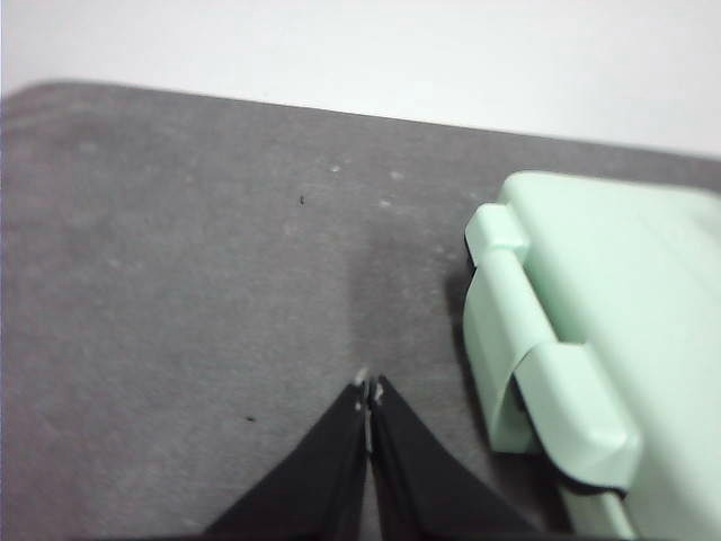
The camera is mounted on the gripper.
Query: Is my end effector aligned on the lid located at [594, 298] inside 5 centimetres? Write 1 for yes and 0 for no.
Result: 0
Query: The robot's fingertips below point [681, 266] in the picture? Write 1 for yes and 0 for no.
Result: 1.
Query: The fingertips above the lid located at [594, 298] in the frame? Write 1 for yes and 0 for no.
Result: 0.
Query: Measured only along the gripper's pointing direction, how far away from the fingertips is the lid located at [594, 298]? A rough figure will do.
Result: I'd say 0.10 metres.
